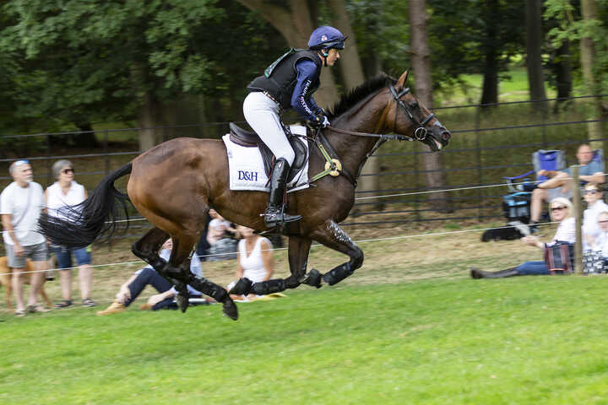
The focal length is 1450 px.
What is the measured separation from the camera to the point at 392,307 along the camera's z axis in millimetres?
15531

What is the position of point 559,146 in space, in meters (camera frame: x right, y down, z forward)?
(5.69, -1.25, 32.28)

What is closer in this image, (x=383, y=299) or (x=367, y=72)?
(x=383, y=299)

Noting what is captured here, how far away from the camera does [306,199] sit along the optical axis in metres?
14.3

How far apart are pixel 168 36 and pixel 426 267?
30.3 feet

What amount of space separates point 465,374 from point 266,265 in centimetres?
766

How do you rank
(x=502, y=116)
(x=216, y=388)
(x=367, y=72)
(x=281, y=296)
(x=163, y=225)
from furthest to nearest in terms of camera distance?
(x=367, y=72) → (x=502, y=116) → (x=281, y=296) → (x=163, y=225) → (x=216, y=388)

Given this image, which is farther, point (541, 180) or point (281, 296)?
point (541, 180)

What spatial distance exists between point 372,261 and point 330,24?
685cm

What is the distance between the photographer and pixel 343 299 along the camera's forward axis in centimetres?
1689

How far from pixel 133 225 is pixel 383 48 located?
26.9 ft

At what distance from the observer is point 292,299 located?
1756 centimetres

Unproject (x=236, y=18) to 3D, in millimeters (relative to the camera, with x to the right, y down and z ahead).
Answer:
(-1543, -4189, 32875)

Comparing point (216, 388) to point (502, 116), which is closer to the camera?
point (216, 388)

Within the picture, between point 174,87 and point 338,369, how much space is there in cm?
1969

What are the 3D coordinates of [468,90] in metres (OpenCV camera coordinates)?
(5.37, -3.66, 47.37)

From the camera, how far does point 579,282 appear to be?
52.0 ft

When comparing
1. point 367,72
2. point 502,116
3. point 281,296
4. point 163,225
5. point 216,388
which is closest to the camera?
point 216,388

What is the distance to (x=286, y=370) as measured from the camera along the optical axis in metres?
11.7

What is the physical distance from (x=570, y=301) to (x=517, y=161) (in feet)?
59.5

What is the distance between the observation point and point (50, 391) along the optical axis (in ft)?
38.7

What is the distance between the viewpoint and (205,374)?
1190 centimetres

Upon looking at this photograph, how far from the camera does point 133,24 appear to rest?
2800cm
